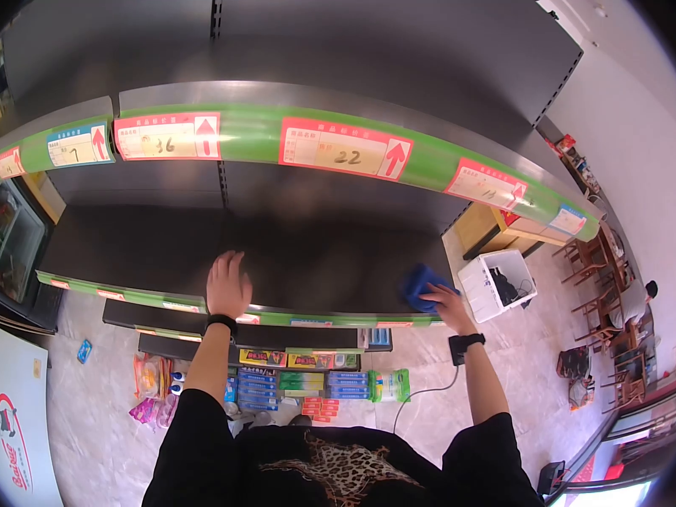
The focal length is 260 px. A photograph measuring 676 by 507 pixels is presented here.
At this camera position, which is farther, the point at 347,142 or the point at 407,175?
the point at 407,175

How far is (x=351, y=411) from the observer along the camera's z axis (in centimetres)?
120.8

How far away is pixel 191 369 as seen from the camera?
304mm

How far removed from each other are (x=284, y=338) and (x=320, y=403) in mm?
543

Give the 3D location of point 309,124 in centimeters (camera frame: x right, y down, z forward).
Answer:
(-1.8, -8.4, 15.3)

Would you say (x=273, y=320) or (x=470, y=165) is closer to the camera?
(x=470, y=165)

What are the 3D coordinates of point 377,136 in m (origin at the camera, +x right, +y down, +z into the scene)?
(0.027, -0.079, 0.163)

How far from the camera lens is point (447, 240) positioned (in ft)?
6.309

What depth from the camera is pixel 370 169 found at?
0.597ft

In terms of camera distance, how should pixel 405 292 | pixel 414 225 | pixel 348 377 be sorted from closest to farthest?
1. pixel 405 292
2. pixel 414 225
3. pixel 348 377

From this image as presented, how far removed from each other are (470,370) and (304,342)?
0.606m

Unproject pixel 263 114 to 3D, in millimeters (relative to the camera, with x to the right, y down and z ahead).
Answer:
(-47, -90, 146)

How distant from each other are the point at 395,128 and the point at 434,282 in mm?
510

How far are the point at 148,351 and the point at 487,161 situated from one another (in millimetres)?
1508

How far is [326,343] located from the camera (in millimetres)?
897

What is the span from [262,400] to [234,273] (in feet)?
3.224

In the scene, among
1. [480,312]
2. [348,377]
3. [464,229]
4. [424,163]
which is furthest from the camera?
[464,229]

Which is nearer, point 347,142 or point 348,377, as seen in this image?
point 347,142

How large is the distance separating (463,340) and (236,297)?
454mm

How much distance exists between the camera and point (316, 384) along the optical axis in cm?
122.5

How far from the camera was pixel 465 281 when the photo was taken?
1735 mm

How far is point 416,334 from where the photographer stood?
1.567 metres

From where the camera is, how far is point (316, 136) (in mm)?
158
